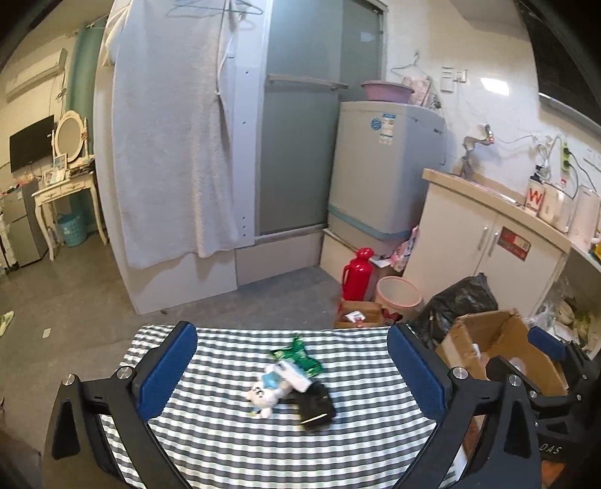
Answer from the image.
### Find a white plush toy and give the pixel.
(263, 397)

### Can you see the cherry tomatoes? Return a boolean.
false

